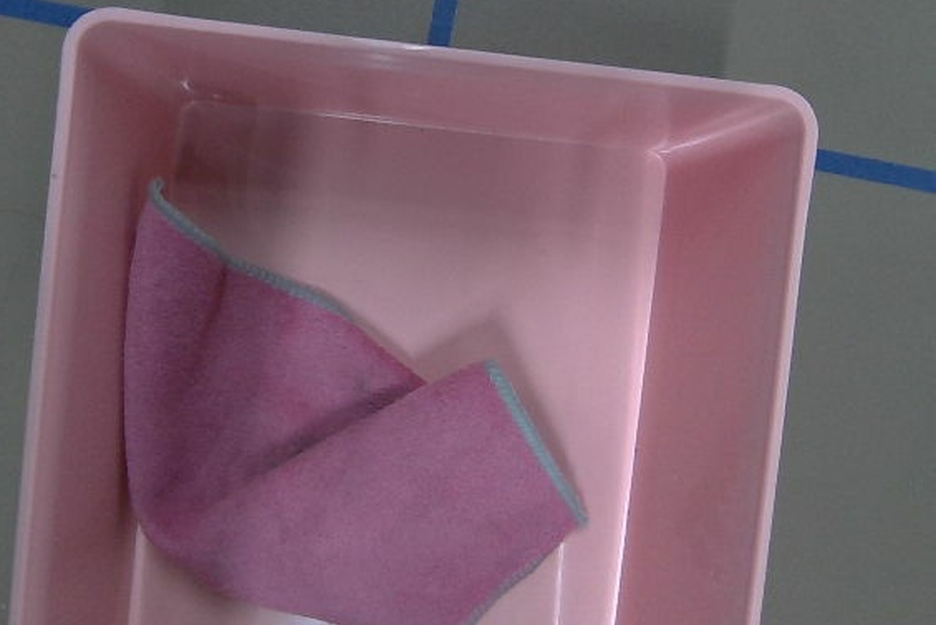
Where should a robot be, right or left of the folded pink cloth near [325, 503], to pull it away from the side edge of the picture it's nearest?
Answer: right
Rotate the picture 90 degrees clockwise: which edge, top or bottom, is the folded pink cloth near [325, 503] now closer to?
Answer: top
